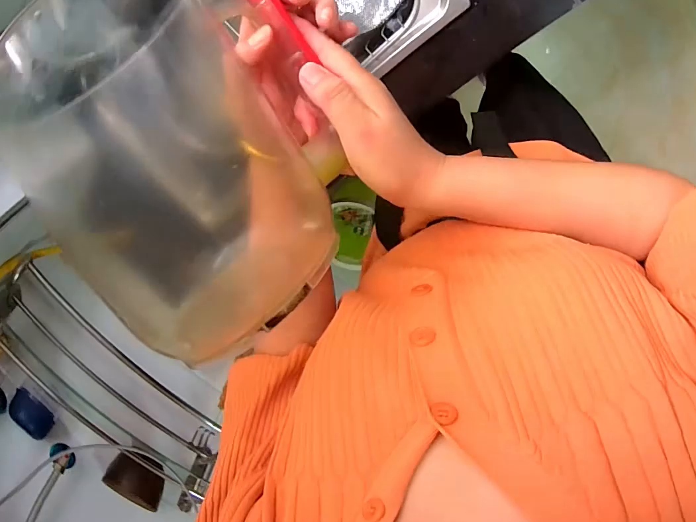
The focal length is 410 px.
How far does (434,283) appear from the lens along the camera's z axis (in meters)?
0.266

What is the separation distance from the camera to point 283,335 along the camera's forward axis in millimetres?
365

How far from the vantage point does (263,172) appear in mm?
287

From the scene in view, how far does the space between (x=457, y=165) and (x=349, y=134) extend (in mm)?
76

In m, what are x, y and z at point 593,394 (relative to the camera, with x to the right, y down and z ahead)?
(0.105, 0.064, 0.150)

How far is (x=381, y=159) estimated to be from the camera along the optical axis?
24.3 centimetres

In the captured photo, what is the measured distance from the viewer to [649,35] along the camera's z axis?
2.881ft

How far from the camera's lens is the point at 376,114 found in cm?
23.6

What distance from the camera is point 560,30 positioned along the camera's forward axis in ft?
3.190

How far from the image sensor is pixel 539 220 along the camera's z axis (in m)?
0.257

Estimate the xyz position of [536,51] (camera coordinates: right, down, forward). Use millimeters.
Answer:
(575, -644, 1042)

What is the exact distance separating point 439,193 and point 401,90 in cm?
28.9

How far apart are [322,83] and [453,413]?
20.2 centimetres

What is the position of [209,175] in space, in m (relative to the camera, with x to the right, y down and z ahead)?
(-0.198, -0.113, 0.540)

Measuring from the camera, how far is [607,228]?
0.241m
